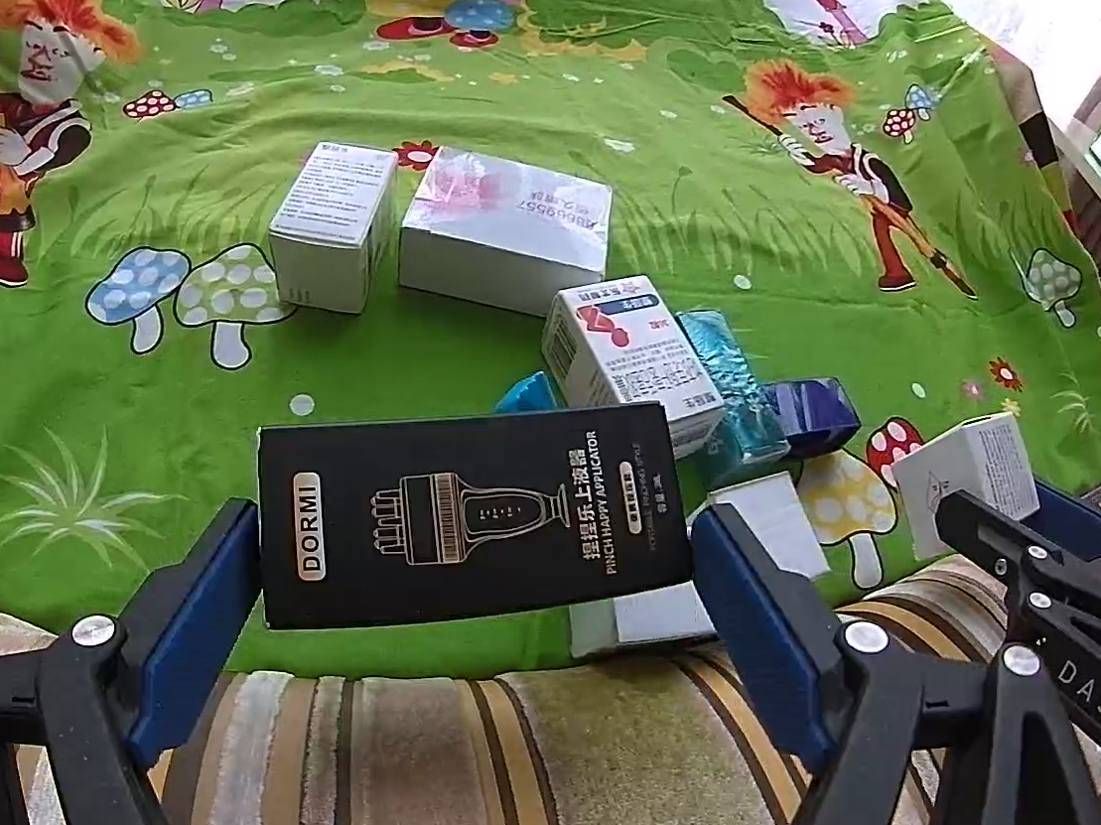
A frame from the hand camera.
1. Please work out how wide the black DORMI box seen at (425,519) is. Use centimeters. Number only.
3.6
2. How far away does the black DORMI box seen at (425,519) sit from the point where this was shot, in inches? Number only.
4.1
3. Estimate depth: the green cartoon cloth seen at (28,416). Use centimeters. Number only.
19.8
